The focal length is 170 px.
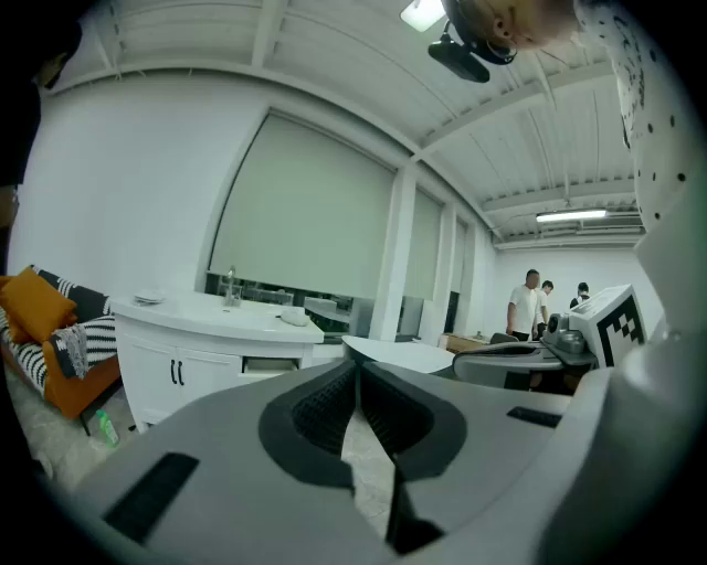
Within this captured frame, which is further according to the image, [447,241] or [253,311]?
[447,241]

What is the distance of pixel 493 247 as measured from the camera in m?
3.259

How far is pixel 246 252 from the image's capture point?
114.4 cm

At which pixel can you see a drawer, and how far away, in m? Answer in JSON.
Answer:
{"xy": [271, 364], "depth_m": 0.752}

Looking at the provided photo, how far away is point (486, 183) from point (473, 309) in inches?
85.22

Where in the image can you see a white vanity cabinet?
[182, 360]

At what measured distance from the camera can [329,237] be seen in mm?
1484

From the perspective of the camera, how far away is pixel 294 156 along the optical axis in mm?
1263

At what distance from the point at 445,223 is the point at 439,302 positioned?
123.3 centimetres

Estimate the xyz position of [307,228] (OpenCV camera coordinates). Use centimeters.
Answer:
(-41.0, -44.2, 137.6)

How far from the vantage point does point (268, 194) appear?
1.193 m

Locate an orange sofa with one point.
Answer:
[50, 353]

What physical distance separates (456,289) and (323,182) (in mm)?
2691

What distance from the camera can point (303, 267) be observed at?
4.516ft

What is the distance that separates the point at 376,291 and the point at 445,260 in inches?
50.12

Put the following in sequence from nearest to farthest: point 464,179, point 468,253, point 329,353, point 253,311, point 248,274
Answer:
point 253,311 < point 248,274 < point 329,353 < point 464,179 < point 468,253

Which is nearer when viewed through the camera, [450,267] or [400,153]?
[400,153]

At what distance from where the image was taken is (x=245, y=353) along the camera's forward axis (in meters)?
0.621

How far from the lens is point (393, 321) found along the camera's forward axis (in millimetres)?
1698

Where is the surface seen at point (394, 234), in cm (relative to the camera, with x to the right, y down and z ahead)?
(42.8, -49.1, 173.3)
